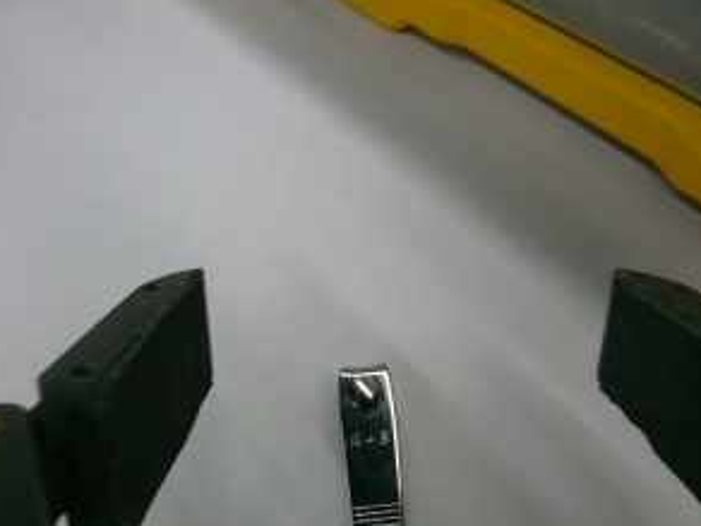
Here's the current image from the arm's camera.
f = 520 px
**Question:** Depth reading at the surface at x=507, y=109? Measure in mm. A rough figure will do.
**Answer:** About 176 mm.

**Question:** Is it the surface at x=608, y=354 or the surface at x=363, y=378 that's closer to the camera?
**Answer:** The surface at x=608, y=354.

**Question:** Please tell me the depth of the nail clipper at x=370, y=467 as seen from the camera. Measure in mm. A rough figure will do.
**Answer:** About 108 mm.

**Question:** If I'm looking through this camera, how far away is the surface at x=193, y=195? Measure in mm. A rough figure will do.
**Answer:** About 162 mm.

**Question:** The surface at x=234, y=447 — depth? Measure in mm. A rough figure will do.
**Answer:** About 120 mm.

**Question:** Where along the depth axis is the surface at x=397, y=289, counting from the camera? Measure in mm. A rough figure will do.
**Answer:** About 140 mm.

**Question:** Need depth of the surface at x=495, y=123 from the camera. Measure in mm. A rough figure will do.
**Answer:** About 173 mm.

